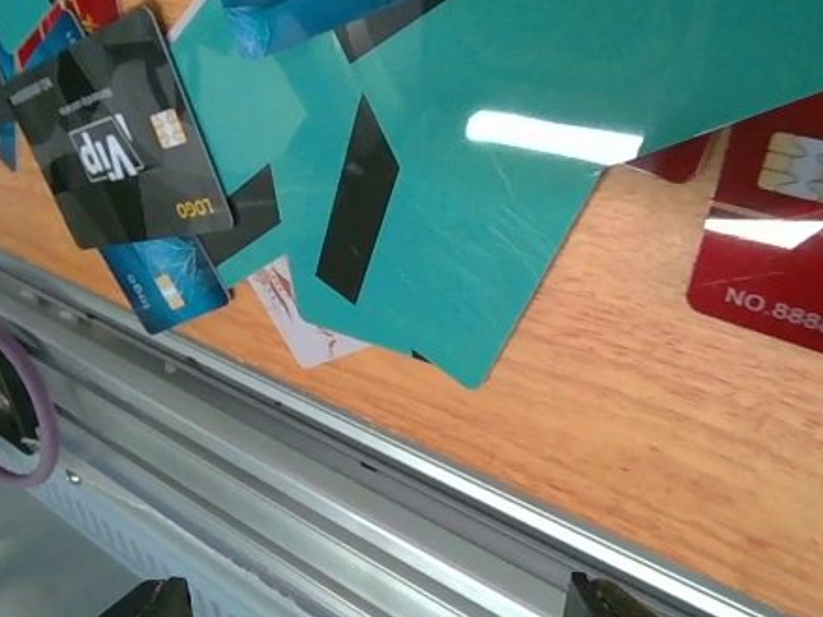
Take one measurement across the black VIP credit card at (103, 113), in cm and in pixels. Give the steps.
Actual size ≈ 5.3 cm
Edge pixels: (77, 44), (152, 238)
Size in the image = √((152 − 77)² + (238 − 44)²) = 208 px
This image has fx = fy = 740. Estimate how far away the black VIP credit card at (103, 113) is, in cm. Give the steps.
Distance from the camera = focal length × actual size / size in the image = 740 × 5.3 / 208 = 18.9 cm
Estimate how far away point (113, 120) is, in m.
0.195
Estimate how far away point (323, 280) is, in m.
0.174
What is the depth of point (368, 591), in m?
0.235
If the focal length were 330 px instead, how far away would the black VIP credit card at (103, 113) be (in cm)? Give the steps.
Distance from the camera = focal length × actual size / size in the image = 330 × 5.3 / 208 = 8.4 cm
